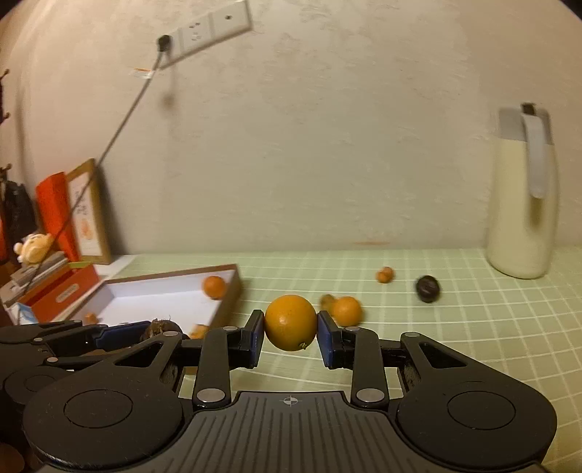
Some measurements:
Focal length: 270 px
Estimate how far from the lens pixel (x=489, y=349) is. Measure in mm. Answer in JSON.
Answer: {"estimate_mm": 236}
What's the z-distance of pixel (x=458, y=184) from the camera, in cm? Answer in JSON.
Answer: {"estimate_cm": 42.8}
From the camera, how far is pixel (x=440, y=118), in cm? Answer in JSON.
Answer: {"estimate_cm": 39.1}
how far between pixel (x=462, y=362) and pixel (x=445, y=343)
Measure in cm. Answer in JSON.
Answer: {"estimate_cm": 25.1}
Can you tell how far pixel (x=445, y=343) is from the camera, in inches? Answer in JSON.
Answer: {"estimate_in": 10.6}
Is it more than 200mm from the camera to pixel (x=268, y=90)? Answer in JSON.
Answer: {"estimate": true}
